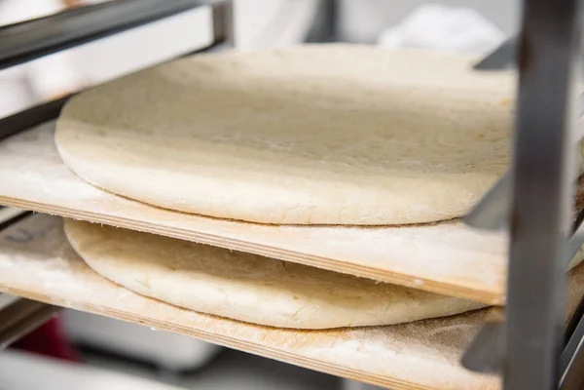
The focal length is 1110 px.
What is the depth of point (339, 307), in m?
0.95
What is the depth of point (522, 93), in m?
0.72
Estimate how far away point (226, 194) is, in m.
0.93
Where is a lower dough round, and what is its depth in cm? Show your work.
Position in the image: (249, 282)
Edge pixels: (71, 244), (483, 305)
Size in pixels = sqrt((483 - 71)^2 + (305 - 244)^2) = 416 px
Real size ≈ 37.0 cm
Distance = focal length * real size / size in pixels = 1110 * 37.0 / 416 = 98.7 cm
